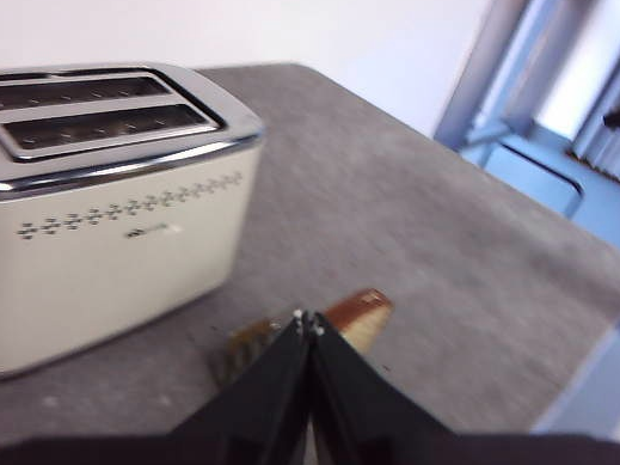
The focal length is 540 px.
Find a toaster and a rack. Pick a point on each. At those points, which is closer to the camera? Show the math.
Toaster: at (85, 222), depth ≈ 34.3 cm
Rack: at (250, 347), depth ≈ 45.0 cm
Comparison: 34.3 < 45.0
Closer to the camera: toaster
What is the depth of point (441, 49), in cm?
152.3
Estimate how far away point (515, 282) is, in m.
0.676
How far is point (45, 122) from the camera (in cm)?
36.3
